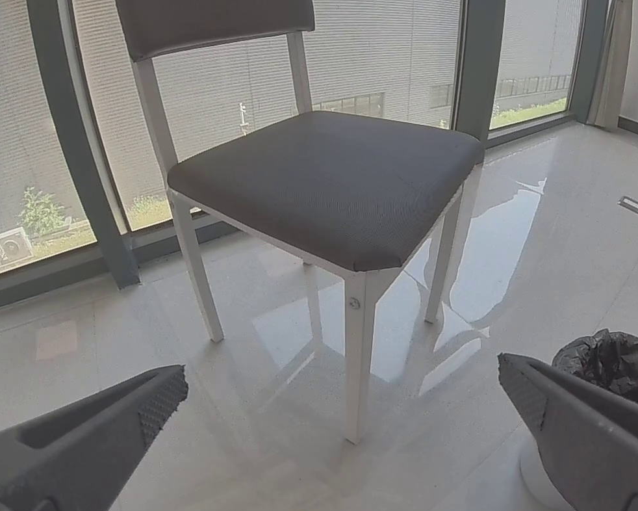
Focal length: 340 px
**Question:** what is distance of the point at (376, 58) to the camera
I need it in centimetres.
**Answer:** 106.8

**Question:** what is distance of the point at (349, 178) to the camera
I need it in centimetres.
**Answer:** 39.1

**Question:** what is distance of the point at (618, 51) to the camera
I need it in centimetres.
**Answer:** 153.6

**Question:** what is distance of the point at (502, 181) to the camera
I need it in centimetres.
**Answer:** 128.6

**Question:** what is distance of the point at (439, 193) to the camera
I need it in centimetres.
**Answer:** 36.5

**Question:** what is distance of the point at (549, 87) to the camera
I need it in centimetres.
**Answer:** 176.2

